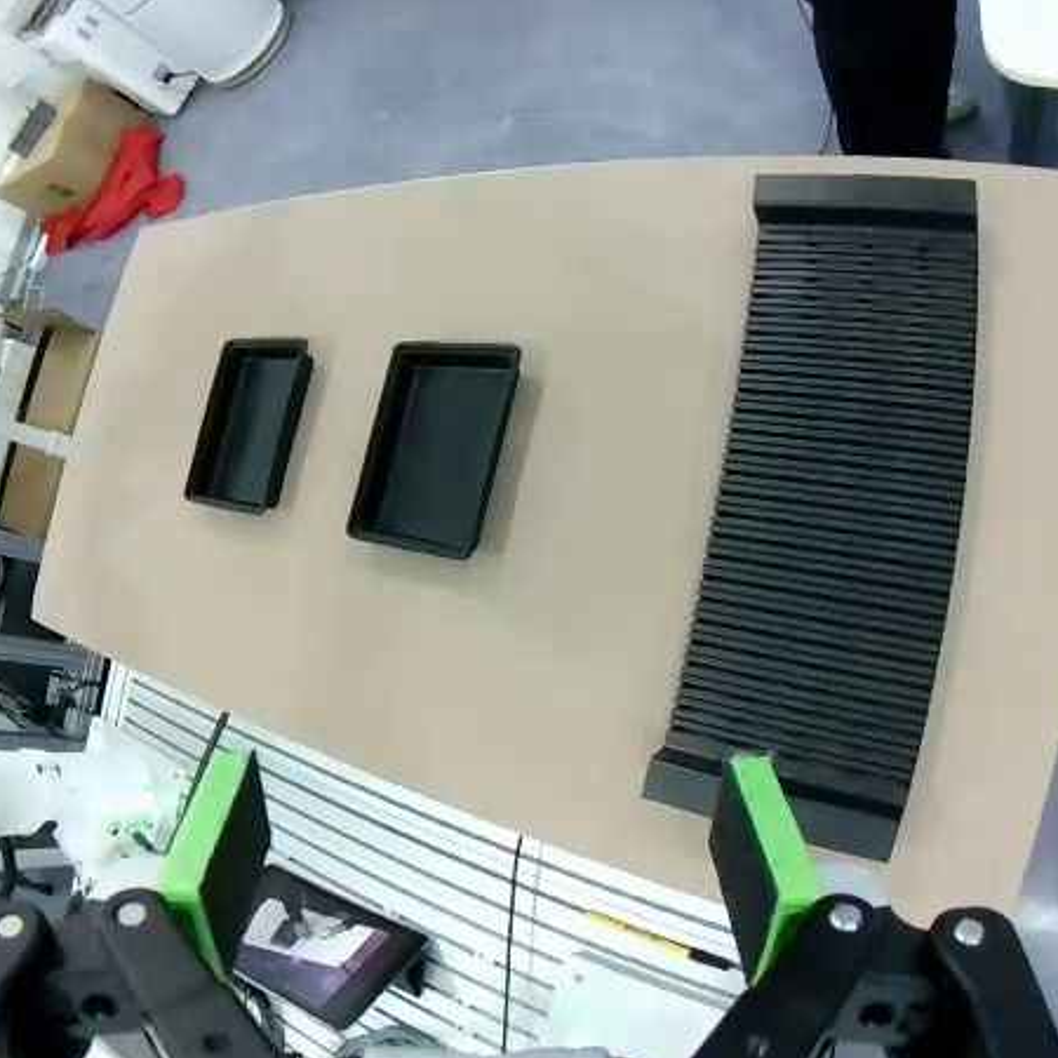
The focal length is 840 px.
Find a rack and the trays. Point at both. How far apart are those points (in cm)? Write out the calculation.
Rack: at (835, 473), depth ≈ 55.3 cm
Trays: at (248, 424), depth ≈ 91.1 cm
Difference in the image plane ≈ 51.4 cm
Depth difference = 91.1 − 55.3 = 35.8 cm
Straight-line distance = √(difference in the image plane² + depth difference²) = √(51.4² + 35.8²) = 62.6 cm
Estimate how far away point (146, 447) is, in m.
1.008
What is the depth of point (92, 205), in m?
2.833
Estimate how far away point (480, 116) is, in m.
2.000
